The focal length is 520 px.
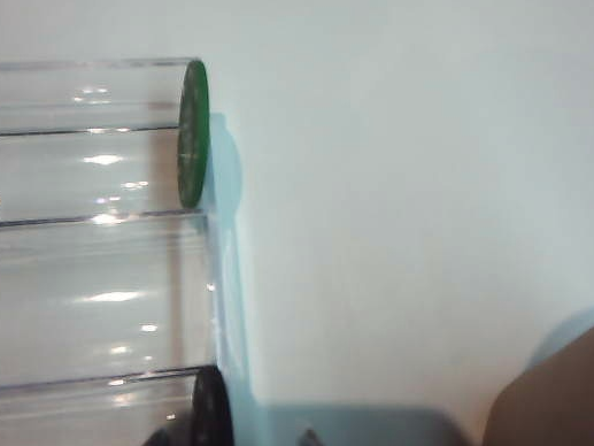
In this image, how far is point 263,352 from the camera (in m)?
0.136

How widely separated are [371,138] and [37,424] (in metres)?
0.125

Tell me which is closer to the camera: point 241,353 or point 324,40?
point 241,353

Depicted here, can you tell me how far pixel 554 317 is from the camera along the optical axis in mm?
151

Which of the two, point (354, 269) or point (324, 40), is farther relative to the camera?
point (324, 40)

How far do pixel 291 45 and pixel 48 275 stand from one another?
11.3 cm

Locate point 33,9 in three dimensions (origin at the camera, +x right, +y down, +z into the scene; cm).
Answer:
(-9.3, -7.5, 18.3)

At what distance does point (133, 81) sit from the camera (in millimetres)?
173

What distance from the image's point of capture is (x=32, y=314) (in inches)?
5.20

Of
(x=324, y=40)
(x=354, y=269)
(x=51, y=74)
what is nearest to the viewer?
(x=354, y=269)

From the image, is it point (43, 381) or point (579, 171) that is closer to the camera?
point (43, 381)

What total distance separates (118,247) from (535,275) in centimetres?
12.1

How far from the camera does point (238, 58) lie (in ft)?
0.602

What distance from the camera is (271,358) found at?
136 mm

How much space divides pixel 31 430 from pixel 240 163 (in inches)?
3.57

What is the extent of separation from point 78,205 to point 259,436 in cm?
8.1

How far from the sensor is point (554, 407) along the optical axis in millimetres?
101

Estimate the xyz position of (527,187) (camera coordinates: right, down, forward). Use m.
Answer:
(0.074, -0.011, 0.171)

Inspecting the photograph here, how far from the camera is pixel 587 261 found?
6.33 inches

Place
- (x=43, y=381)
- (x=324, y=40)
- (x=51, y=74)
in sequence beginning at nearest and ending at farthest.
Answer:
(x=43, y=381) < (x=51, y=74) < (x=324, y=40)

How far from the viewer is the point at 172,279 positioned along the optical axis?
0.141 meters

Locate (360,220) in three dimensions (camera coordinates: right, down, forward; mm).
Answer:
(19, -1, 159)

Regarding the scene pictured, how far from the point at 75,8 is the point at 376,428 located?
0.559 feet
